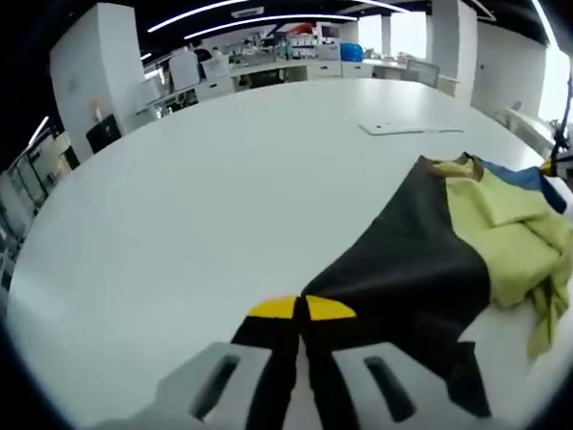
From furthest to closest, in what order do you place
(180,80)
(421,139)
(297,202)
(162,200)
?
(180,80) → (421,139) → (162,200) → (297,202)

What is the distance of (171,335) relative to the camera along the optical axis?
0.124 metres

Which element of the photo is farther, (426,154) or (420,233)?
(426,154)

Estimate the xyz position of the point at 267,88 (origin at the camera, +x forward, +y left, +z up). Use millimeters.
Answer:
(691, 81, 502)

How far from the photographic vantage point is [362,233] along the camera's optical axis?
17.3 cm

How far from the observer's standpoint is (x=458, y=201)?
17.2 cm

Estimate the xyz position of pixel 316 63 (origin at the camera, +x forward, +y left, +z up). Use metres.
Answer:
(1.709, -0.297, 1.609)

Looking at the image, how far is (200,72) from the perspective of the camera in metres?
1.622

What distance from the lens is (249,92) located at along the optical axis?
2.189ft

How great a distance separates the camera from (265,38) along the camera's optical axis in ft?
13.397

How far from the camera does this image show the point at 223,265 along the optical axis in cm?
16.8

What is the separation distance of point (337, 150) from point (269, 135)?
13.1cm

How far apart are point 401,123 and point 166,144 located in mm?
537

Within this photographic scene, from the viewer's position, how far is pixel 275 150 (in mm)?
297

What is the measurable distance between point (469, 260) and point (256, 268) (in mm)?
187

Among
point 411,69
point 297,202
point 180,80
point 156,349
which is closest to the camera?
point 156,349

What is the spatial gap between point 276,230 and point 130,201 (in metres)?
0.270

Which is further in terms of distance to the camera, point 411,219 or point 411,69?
point 411,69

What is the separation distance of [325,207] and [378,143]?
0.553 ft

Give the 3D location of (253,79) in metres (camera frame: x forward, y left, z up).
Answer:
(2.521, 0.528, 2.019)

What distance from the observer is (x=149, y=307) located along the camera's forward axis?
14.2cm

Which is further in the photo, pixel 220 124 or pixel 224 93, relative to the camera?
pixel 224 93

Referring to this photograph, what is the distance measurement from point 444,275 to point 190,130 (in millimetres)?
566
